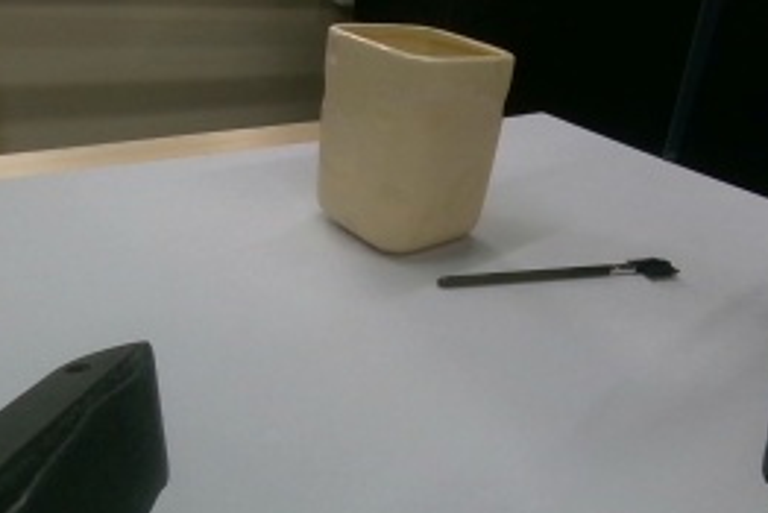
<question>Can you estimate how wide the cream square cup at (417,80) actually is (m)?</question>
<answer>0.099 meters.</answer>
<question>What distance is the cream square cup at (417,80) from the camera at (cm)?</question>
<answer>30.8 centimeters.</answer>
